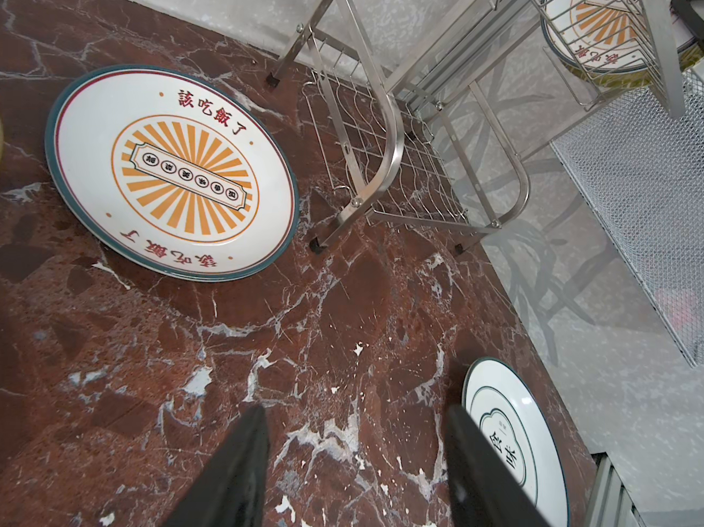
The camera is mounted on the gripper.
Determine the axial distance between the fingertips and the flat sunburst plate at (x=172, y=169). 24 centimetres
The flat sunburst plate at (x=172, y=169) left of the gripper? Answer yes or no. Yes
